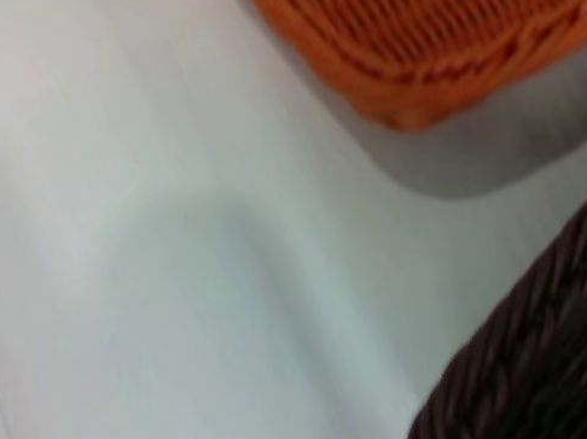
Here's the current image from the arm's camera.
Operator: How far is the surface at (400, 396) from where the picture was taken?
a. 26.9 cm b. 55.4 cm c. 114.4 cm
Robot: a
Operator: How far is the surface at (141, 34) located from the surface at (400, 396)?
a. 5.6 cm b. 34.0 cm c. 18.7 cm d. 10.2 cm
Robot: c
Operator: Report the point-to-point distance between the surface at (54, 109) and the surface at (152, 39).
a. 9.3 cm b. 5.1 cm
Robot: b
Operator: is the camera less than 50 cm away from the surface at (54, 109)
a. Yes b. No
Robot: a
Operator: Depth difference? the surface at (141, 34) vs. the surface at (111, 379).
a. 5.0 cm b. 8.1 cm
Robot: a
Operator: How far back from the lens is the surface at (152, 39)?
a. 126.3 cm b. 32.1 cm c. 63.7 cm
Robot: b
